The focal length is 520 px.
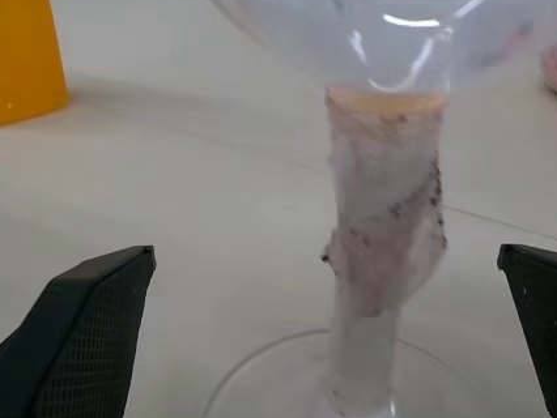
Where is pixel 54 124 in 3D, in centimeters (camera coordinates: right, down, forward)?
(-12.7, -4.8, 29.0)

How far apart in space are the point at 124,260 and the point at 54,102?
9.74 inches

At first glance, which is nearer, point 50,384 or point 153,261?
point 50,384

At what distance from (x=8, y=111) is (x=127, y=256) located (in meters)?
0.24

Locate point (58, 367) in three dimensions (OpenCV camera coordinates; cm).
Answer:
(-2.6, 1.9, 6.0)

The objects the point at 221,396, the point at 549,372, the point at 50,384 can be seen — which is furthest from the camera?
the point at 221,396

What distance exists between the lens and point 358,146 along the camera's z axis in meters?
0.07

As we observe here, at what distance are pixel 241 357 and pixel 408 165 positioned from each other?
0.09 metres

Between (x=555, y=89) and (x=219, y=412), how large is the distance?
30.0 centimetres

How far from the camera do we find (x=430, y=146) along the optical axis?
0.244 ft

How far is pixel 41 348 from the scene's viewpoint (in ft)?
0.20

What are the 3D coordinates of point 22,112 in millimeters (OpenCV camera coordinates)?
(-144, -54, 287)

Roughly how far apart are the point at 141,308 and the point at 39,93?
0.787ft

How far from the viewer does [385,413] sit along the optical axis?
12.3 centimetres

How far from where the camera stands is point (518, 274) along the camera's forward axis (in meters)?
0.10

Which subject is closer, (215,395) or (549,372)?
(549,372)

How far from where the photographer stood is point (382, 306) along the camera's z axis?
0.09m

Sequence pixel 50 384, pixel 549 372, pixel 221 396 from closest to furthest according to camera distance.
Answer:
pixel 50 384, pixel 549 372, pixel 221 396

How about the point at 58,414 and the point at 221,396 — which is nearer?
the point at 58,414

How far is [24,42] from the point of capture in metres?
0.27

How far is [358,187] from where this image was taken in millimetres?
73

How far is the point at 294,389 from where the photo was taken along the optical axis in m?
0.13
